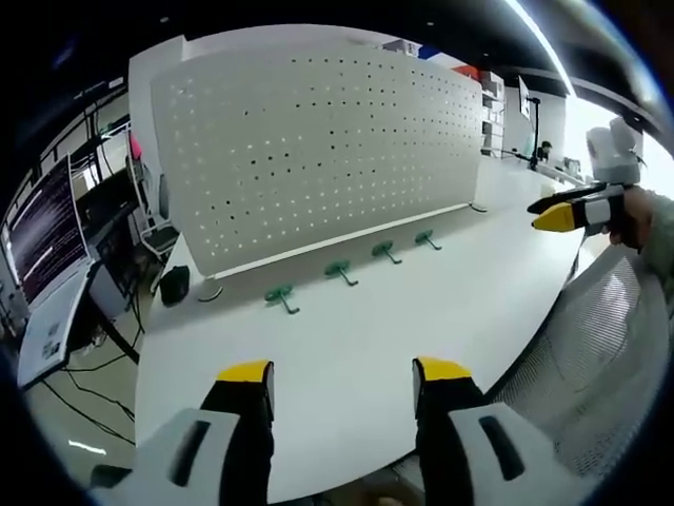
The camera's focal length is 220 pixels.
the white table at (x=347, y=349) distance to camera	23.8 cm
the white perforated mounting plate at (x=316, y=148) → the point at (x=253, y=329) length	28.3 cm
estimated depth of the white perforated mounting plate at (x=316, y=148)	32.2 cm
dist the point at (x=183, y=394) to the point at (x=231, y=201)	28.0 cm
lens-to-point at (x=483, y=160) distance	131.1 cm
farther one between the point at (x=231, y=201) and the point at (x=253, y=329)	the point at (x=231, y=201)
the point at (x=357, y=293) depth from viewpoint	31.1 cm
